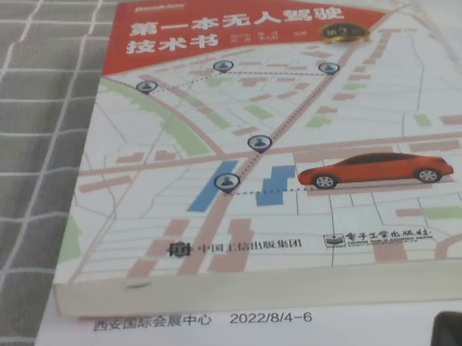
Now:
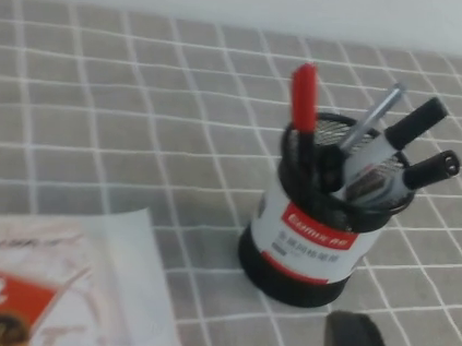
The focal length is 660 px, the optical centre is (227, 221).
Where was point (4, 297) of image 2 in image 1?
[342, 16]
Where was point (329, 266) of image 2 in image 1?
out of view
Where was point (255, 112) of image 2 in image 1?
out of view
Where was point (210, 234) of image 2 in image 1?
out of view
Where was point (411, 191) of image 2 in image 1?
out of view
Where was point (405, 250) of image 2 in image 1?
out of view
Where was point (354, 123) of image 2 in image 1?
out of view
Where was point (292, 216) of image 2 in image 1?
out of view
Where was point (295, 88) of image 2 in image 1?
out of view
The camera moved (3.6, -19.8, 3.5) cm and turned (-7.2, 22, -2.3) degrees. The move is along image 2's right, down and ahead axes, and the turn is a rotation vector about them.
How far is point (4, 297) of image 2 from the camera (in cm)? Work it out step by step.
Match in image 1: (342, 16)
Lens distortion: small
Corrected for the turn = (342, 16) rotated by (7.2, -22, 2.3) degrees = (95, -81)
Parallax in y = -81 - 297 = -378 px
Pixels from centre = -81 - 221 = -302 px
Depth = (focal length × move down - pixels from centre × move ahead) / parallax = (660 × (-19.8) - (-302) × 3.5) / (-378) = (-13068 - (-1057)) / (-378) = -12011 / (-378) = 31.8 cm
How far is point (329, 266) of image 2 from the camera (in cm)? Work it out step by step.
Match in image 1: out of view, so can't triangulate
Estimated depth ≈ 42.6 cm
